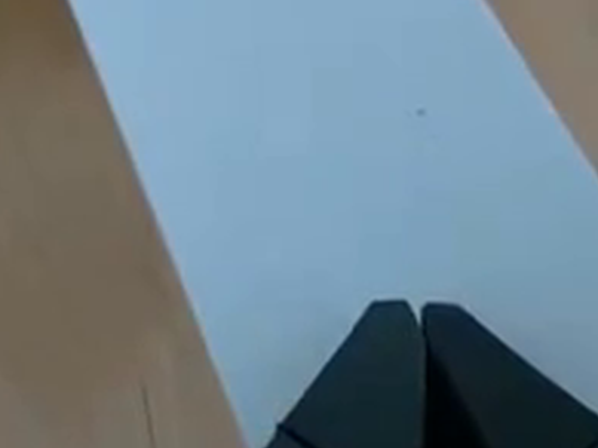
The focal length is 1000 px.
how about the surface at x=44, y=41, is it farther than 14 inches from the camera
Answer yes or no.
Answer: no
What distance separates the surface at x=173, y=375 from the surface at x=93, y=428 (inches)? Number only.
Answer: 0.6
Which one is closer up, the surface at x=249, y=299 or the surface at x=335, y=412?
Answer: surface at x=335, y=412
distance camera the surface at x=173, y=375
Give it in inches. Number only.
Answer: 5.9
I'd like to know the distance between the surface at x=249, y=299 and the surface at x=115, y=7. Give it in inches. Number only.
Answer: 1.8
